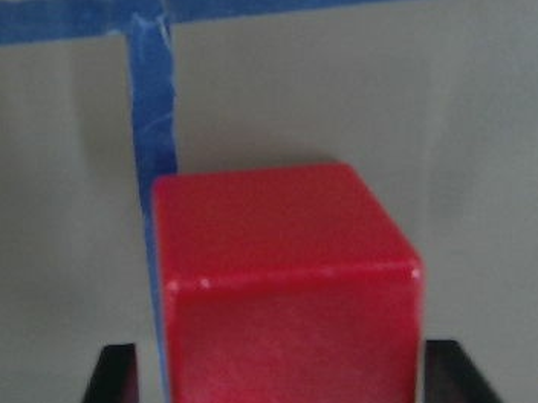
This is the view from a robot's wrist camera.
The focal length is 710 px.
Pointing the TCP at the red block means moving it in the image up.
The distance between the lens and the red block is 13 centimeters.
